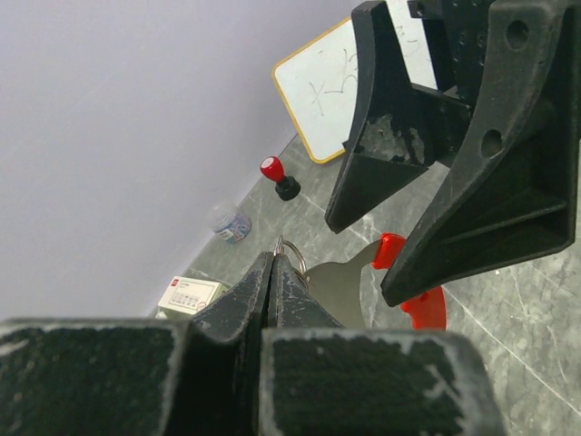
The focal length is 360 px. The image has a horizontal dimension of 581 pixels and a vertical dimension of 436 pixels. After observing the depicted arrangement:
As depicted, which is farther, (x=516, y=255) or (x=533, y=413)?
(x=533, y=413)

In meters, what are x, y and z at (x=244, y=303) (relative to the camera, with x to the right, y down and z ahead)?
(-0.012, 0.022, 0.092)

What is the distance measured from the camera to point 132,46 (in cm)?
53.1

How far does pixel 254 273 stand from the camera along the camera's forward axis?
0.118 meters

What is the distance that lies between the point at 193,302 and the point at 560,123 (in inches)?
19.40

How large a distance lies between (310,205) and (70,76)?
15.49 inches

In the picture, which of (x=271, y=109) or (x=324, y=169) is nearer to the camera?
(x=324, y=169)

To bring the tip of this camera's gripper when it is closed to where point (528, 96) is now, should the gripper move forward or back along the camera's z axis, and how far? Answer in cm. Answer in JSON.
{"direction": "back", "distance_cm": 4.6}

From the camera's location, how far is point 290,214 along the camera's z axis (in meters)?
0.591

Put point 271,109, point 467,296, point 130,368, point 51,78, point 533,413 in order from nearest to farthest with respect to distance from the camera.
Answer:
point 130,368, point 533,413, point 467,296, point 51,78, point 271,109

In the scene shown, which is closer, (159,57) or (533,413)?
(533,413)

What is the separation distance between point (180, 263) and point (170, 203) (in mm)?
120

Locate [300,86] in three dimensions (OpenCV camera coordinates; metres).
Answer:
(0.018, -0.233, 0.620)

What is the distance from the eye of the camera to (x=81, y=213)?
54.4cm

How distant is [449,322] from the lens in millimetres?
351

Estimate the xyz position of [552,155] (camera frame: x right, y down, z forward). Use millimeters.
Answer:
(94, -23, 126)

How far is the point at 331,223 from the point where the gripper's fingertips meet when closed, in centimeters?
7.1

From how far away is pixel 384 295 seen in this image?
156mm

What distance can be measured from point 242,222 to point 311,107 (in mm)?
230

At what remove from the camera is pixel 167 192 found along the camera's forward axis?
62.4cm

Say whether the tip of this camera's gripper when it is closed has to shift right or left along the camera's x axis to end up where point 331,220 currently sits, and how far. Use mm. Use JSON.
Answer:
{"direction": "right", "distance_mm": 24}

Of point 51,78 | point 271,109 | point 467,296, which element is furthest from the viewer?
point 271,109

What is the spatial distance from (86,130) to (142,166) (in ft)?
0.317

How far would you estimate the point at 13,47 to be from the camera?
0.447m

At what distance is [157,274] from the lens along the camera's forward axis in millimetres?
649

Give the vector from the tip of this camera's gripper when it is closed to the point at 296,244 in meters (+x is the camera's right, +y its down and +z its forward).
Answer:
(0.009, 0.018, 0.389)

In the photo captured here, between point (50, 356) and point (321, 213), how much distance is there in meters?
0.524
